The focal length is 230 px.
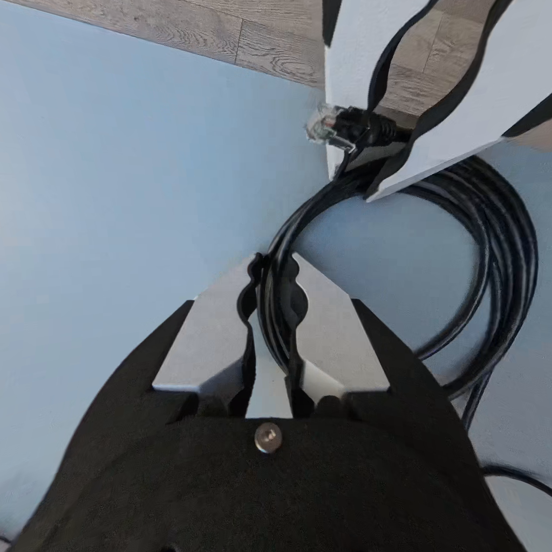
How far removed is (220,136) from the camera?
13.9 centimetres

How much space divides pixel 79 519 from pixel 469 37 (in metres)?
1.234

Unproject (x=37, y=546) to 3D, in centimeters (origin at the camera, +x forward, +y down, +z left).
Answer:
(4.0, 4.7, 4.1)

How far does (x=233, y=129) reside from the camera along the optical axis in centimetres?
13.8

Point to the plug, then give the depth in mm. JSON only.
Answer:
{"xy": [324, 125], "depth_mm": 82}

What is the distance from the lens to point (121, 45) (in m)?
0.129

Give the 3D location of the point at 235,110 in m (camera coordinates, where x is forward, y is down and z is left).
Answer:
(0.136, -0.097, 0.024)

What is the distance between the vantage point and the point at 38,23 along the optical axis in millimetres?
127

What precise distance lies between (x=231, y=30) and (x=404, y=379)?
3.528 feet

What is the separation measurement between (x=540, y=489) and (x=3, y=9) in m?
0.491

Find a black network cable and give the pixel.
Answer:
[504,239]

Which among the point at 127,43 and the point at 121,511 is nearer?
the point at 121,511

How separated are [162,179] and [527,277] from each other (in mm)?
235

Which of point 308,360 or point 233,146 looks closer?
point 308,360

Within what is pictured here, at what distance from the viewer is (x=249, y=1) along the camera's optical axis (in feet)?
2.375

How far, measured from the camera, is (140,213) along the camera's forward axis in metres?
0.151

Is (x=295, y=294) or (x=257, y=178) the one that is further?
(x=257, y=178)

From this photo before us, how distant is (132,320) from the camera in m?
0.168

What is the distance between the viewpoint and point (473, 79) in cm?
7.1
